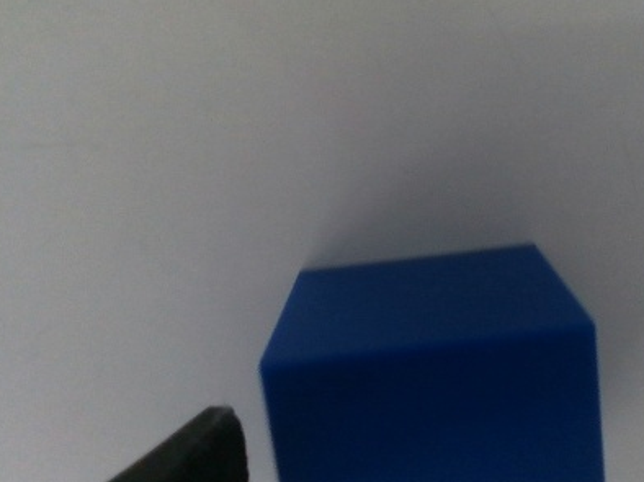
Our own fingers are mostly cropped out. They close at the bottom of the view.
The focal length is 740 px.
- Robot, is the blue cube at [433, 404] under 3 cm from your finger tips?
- yes
